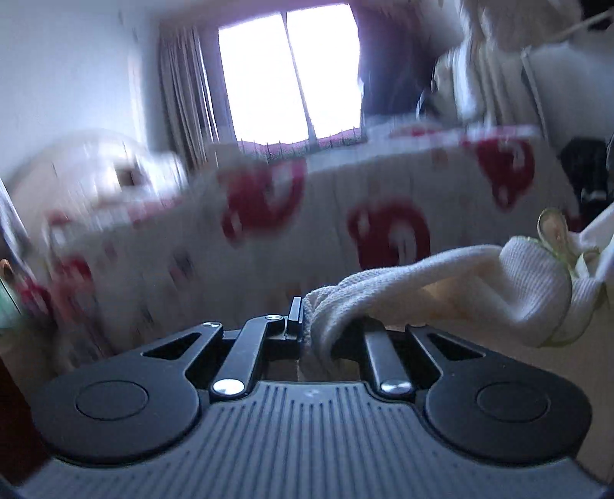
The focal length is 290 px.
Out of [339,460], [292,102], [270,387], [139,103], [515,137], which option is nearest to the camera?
[339,460]

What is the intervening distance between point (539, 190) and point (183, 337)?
85.5 cm

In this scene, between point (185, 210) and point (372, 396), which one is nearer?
point (372, 396)

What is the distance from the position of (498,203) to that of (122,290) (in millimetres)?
1002

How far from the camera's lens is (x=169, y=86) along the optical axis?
5.881 ft

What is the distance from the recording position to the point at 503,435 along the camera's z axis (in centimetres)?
3.9

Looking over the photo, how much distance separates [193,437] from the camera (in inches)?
1.74

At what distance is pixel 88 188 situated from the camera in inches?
41.92

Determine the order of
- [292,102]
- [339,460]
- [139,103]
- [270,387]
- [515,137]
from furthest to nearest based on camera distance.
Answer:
[292,102] > [139,103] > [515,137] > [270,387] > [339,460]

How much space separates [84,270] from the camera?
666 millimetres

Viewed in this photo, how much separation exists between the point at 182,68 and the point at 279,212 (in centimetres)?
193.9

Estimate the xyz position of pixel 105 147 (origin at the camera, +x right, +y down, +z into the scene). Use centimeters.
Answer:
(-111.1, -53.2, 122.3)

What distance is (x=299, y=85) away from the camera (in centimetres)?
194.7

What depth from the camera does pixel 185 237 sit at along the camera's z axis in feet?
2.136

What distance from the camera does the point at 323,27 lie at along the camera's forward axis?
5.844 ft

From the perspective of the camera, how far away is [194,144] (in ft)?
6.342

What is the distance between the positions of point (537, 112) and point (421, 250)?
86.9cm

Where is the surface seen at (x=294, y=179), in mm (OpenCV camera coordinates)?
(-32, -147, 635)

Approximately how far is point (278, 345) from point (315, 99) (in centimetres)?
220.6

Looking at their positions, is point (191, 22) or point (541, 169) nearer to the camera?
point (541, 169)

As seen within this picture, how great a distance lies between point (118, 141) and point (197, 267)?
1284 mm

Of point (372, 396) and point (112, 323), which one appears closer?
point (372, 396)

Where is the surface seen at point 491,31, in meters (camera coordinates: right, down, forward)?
(0.727, -0.850, 0.727)
